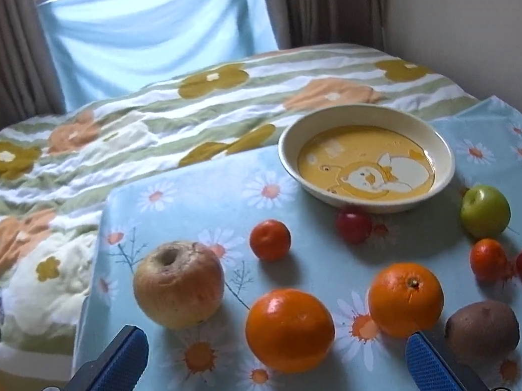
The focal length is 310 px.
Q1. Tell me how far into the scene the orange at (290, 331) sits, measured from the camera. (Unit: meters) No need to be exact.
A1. 0.18 m.

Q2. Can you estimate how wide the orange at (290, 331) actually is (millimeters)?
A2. 58 mm.

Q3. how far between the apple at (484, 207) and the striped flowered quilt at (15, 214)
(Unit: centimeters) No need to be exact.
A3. 110 cm.

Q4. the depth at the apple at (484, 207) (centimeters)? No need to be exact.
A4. 24 cm.

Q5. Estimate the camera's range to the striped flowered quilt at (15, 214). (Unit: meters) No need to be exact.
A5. 0.69 m.

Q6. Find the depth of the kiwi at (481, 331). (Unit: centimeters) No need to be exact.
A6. 18 cm.

